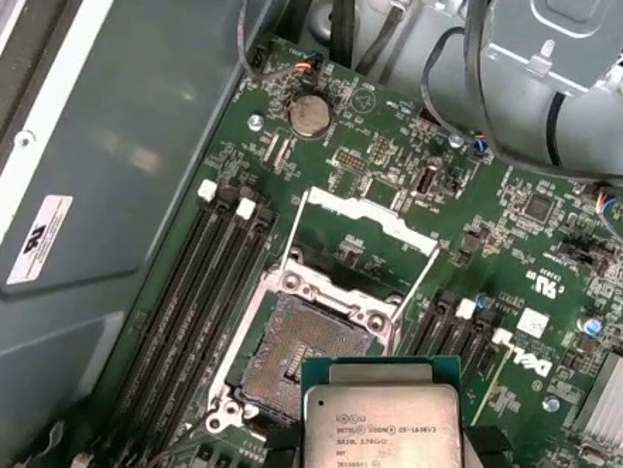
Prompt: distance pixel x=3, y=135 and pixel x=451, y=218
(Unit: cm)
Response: 20.0 centimeters

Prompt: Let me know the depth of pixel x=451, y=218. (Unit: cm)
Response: 27.6 centimeters

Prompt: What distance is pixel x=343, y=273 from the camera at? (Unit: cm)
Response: 28.0 centimeters

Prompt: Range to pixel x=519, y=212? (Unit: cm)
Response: 27.3 centimeters

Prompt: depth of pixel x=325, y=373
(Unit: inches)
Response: 6.1 inches

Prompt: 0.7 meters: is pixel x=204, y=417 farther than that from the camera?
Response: Nope

